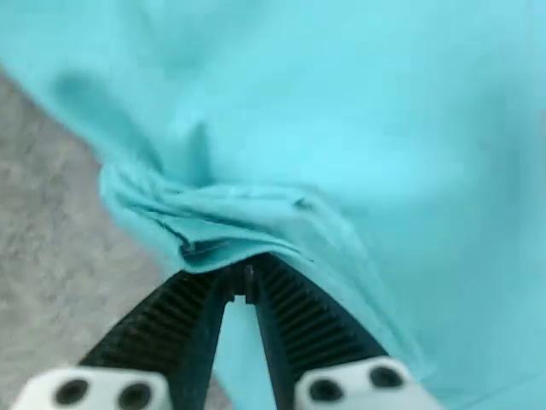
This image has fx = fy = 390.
Find the real distance, not the image one, between the point at column 405, row 128 and the point at column 191, row 166.

The distance from the point at column 405, row 128 to the point at column 191, row 166 is 6.9 cm.

what depth is the teal shirt at column 384, row 128 at

The range from the camera to the teal shirt at column 384, row 128 is 12.2 cm.

What is the depth value of the point at column 405, row 128?

The point at column 405, row 128 is at a depth of 12.2 cm.

What's the range from the camera to the point at column 301, row 179?

The camera's distance to the point at column 301, row 179 comes out to 12.7 cm.

